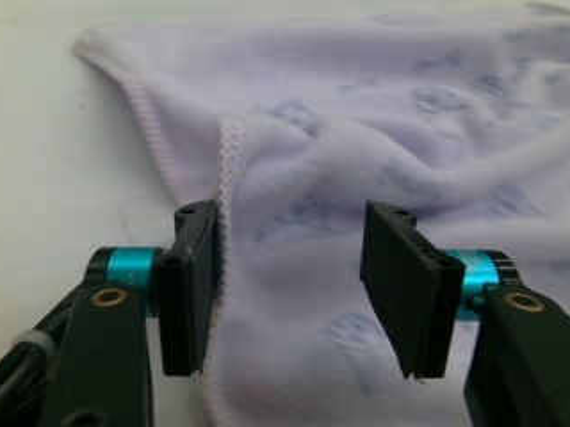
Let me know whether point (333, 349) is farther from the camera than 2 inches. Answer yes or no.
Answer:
Yes
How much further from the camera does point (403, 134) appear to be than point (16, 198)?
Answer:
1.8 inches
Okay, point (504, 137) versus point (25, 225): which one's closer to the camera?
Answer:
Point (25, 225)
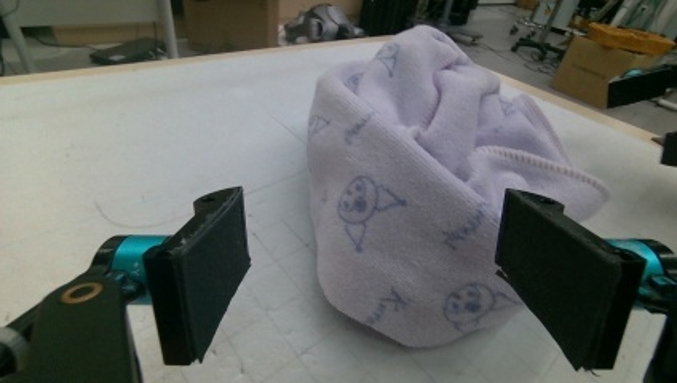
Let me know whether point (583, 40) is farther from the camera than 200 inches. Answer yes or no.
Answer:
No
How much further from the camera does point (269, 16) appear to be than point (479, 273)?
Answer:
76.5 inches
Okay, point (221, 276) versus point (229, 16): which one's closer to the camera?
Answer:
Point (221, 276)
